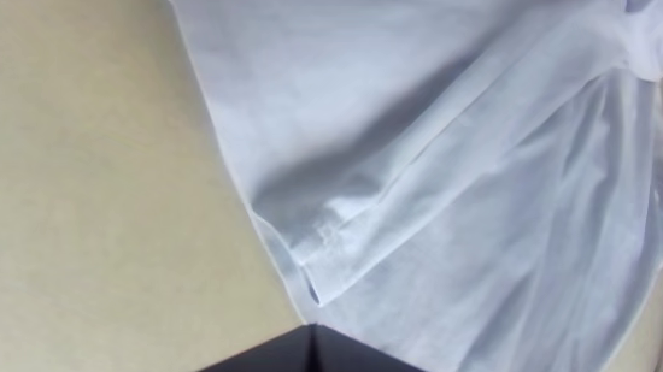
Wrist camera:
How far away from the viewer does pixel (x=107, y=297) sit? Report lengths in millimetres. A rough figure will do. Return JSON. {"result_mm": 139}
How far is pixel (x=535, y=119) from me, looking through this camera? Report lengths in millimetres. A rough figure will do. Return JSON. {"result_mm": 253}
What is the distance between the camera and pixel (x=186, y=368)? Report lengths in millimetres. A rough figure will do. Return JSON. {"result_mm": 149}
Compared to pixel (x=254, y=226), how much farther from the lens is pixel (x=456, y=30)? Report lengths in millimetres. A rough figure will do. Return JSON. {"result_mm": 57}
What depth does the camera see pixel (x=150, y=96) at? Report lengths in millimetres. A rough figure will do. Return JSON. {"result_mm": 159}
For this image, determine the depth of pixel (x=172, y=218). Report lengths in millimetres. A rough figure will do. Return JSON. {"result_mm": 157}
